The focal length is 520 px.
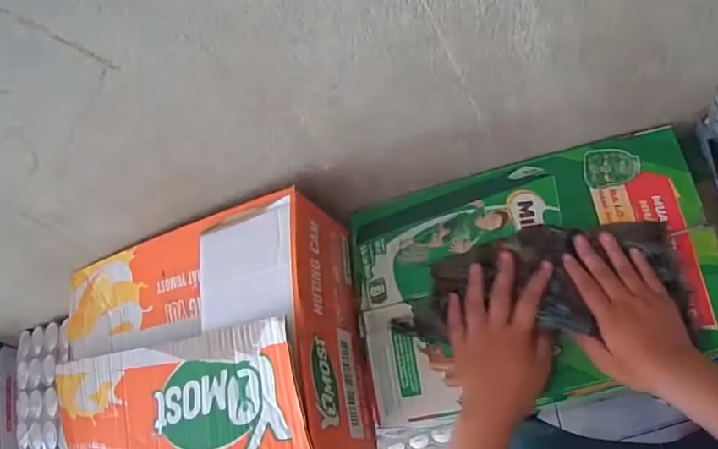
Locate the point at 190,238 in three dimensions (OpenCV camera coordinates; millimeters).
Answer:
(-198, 12, 579)

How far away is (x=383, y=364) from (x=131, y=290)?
1.099 feet

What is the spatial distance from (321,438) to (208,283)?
0.201 m

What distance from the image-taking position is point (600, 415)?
92.8 cm

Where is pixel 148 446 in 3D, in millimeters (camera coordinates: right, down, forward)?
(-254, 234, 513)

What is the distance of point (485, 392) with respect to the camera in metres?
0.438

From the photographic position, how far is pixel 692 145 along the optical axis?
0.520 metres

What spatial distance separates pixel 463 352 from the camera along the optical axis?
479 millimetres

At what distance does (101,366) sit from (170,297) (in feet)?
0.430

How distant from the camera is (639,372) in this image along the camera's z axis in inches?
15.29

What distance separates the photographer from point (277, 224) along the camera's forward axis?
0.516 metres

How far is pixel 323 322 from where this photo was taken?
0.504m

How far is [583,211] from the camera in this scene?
19.89 inches

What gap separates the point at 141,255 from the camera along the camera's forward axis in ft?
1.998

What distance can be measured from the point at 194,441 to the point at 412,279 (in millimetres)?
295

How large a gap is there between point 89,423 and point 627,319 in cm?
64.2

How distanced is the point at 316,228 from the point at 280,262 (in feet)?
0.213

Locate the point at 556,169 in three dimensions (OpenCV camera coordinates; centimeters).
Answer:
(21.4, -6.3, 53.8)
